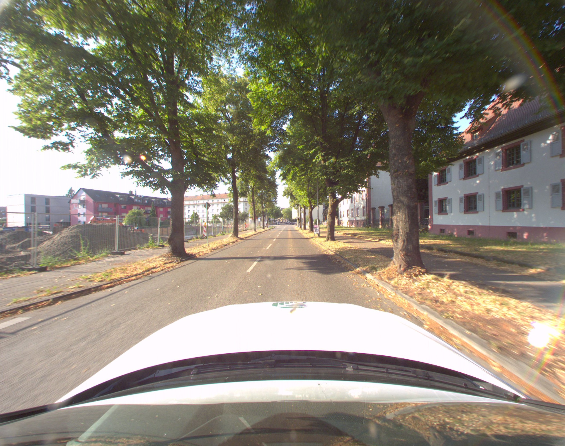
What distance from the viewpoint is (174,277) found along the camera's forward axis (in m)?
6.54

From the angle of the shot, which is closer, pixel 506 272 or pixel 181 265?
pixel 506 272

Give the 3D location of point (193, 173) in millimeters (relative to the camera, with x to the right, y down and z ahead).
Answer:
(-4861, -2510, 11095)

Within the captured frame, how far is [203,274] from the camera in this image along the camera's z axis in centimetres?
663

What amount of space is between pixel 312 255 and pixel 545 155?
604 inches

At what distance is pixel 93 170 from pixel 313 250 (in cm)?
1230

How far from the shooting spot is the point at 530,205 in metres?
13.4

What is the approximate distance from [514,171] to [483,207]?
126 inches

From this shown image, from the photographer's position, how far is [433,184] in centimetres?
2222

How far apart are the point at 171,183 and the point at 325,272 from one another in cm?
774

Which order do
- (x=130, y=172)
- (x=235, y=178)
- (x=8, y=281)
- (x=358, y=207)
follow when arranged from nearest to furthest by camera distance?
(x=8, y=281) → (x=130, y=172) → (x=235, y=178) → (x=358, y=207)

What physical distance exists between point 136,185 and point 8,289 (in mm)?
5922

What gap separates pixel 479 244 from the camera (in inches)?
409

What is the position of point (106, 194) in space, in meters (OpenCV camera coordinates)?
(-63.75, -9.48, 74.66)

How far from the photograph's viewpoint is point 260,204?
4456cm

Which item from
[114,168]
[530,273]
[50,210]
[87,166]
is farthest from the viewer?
[50,210]

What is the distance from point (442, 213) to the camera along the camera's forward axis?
2113 centimetres

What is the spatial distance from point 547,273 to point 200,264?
34.1 ft

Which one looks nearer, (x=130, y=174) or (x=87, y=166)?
(x=130, y=174)

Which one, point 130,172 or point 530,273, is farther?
point 130,172

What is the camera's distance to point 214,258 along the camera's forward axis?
10.2 metres

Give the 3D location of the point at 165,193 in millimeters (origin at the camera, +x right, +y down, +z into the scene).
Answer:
(-5441, -1245, 9541)

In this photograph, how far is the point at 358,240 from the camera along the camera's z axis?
54.8 feet
